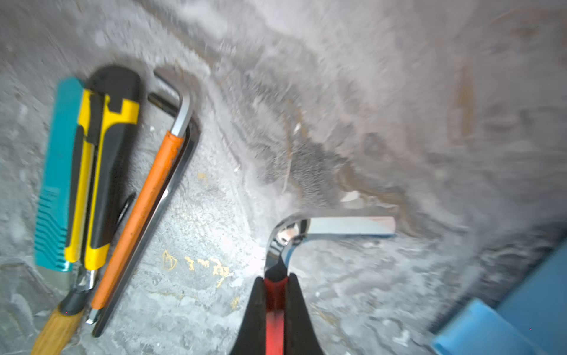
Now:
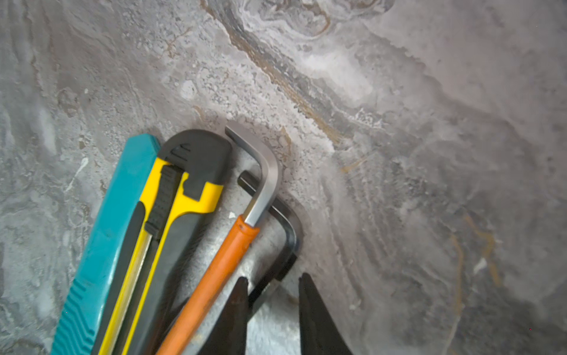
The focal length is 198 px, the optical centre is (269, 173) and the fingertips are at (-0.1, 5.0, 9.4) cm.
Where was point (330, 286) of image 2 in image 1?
[221, 160]
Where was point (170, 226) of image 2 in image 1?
[104, 135]
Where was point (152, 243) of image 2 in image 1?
[94, 150]
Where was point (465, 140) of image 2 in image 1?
[282, 54]
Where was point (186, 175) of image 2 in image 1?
[107, 96]
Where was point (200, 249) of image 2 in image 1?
[133, 157]
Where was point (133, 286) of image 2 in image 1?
[88, 186]
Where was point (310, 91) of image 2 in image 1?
[189, 32]
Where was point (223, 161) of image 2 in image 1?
[135, 86]
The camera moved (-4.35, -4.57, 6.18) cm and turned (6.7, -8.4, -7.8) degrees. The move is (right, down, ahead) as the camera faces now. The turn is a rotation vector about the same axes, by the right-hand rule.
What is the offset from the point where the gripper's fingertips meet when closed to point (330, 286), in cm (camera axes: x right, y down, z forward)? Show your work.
Same point in image 1: (221, 160)
Lens distortion: small, but non-square pixels can throw off triangulation
Depth by eye ≈ 9.6 cm
Right of the camera ≈ 2.9 cm
Down from the camera ≈ 5.1 cm
From the fingertips = (right, down, depth) - fingertips = (2.9, 5.1, 9.6) - (-0.1, 5.0, 9.4) = (3.0, 0.1, 0.2) cm
Between the fingers? maybe
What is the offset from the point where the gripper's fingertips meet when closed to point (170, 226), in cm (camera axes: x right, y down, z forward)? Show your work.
Same point in image 1: (104, 135)
Lens distortion: small, but non-square pixels can throw off triangulation
Depth by eye ≈ 9.5 cm
Right of the camera ≈ -4.7 cm
Down from the camera ≈ 2.3 cm
From the fingertips = (right, down, depth) - fingertips = (-4.7, 2.3, 9.5) - (-0.1, 5.0, 9.4) = (-4.6, -2.7, 0.1) cm
Between the fingers? no
